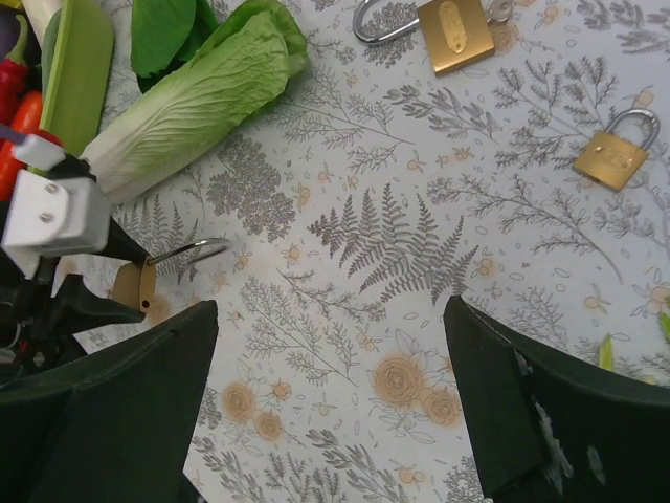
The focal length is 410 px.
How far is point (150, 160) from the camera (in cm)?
42.0
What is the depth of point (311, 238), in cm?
39.8
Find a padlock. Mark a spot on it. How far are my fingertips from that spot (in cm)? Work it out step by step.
Where the fingertips would meet: at (331, 309), depth: about 14.9 cm
Padlock: at (610, 159), depth: about 28.9 cm
Ahead = object depth - fingertip depth = 28.9 - 14.9 = 14.0 cm
Right of the fingertips: about 19.7 cm
Down from the fingertips: about -8.7 cm
Straight-line distance = sqrt(ahead^2 + right^2 + down^2) = sqrt(14.0^2 + 19.7^2 + (-8.7)^2) = 25.7 cm
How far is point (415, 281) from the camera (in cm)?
35.3
